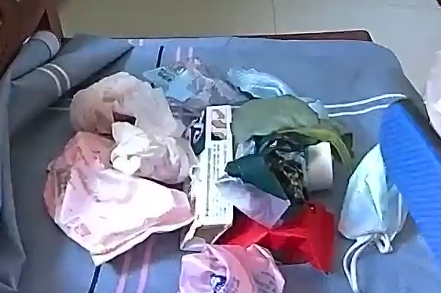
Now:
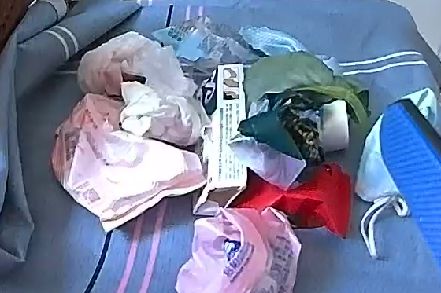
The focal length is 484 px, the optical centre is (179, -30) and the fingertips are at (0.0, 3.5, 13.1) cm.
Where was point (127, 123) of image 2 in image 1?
[117, 162]
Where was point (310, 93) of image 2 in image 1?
[296, 136]
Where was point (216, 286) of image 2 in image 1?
out of view
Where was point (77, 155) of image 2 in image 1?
[69, 191]
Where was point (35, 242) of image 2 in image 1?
[26, 273]
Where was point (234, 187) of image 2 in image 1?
[220, 224]
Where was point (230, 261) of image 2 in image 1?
out of view
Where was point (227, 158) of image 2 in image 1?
[215, 197]
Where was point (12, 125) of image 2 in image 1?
[5, 159]
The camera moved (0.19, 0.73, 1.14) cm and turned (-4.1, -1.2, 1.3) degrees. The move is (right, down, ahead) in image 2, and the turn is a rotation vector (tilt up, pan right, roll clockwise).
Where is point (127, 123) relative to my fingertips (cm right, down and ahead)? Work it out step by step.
Same point in image 1: (117, 162)
Lens distortion: too large to triangulate
Depth by eye ≈ 33.8 cm
Right of the camera ≈ -3.8 cm
Down from the camera ≈ 11.2 cm
From the fingertips = (right, down, depth) - fingertips = (-3.8, 11.2, 33.8) - (0.0, 3.5, 13.1) = (-3.8, 7.7, 20.7) cm
Between the fingers? no
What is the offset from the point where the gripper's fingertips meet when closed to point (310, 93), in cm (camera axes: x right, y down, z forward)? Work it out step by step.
Same point in image 1: (296, 136)
Lens distortion: too large to triangulate
Depth by eye ≈ 33.9 cm
Right of the camera ≈ 9.7 cm
Down from the camera ≈ 9.1 cm
From the fingertips = (right, down, depth) - fingertips = (9.7, 9.1, 33.9) - (0.0, 3.5, 13.1) = (9.7, 5.6, 20.8) cm
Between the fingers? no
